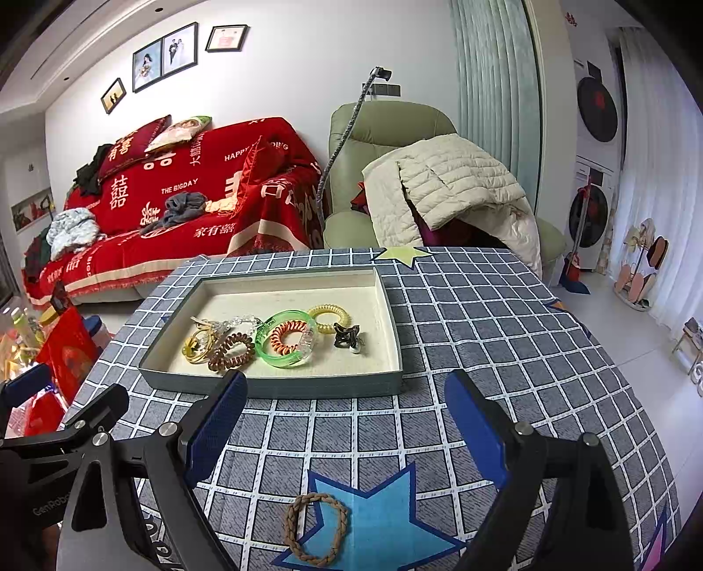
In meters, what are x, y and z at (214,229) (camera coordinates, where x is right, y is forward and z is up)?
(-0.571, 1.064, 0.313)

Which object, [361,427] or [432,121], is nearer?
[361,427]

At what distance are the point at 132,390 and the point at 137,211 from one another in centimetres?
184.8

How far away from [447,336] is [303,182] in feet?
3.672

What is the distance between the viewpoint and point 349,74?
133.6 centimetres

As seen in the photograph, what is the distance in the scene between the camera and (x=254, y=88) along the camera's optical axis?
136.4 centimetres

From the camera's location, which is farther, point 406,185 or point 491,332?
point 406,185

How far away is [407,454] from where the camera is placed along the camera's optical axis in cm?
19.5

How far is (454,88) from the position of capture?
134.3cm

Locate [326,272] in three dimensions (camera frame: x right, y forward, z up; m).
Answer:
(-0.026, 0.407, 0.042)

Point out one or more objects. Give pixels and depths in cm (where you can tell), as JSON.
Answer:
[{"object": "shallow grey tray", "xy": [273, 387], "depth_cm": 23.8}, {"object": "green bangle", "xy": [268, 351]}, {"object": "yellow coil tie", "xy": [328, 316]}, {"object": "brown coil tie", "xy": [231, 351]}, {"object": "braided tan hair tie", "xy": [315, 527]}]

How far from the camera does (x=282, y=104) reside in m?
1.436

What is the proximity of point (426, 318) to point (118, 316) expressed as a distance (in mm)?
1790

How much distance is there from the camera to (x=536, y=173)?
0.962 metres

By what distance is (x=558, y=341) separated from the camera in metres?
0.281

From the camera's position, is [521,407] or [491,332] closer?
[521,407]

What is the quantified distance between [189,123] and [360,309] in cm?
187.9

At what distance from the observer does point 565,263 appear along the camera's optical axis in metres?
1.341
